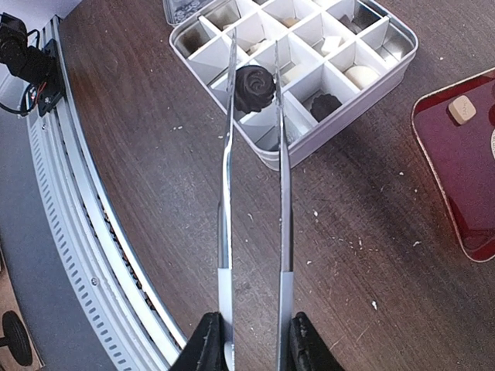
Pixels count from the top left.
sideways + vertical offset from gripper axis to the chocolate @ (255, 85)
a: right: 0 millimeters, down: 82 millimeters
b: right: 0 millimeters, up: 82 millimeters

b

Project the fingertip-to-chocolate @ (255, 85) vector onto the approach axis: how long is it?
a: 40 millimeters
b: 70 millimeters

b

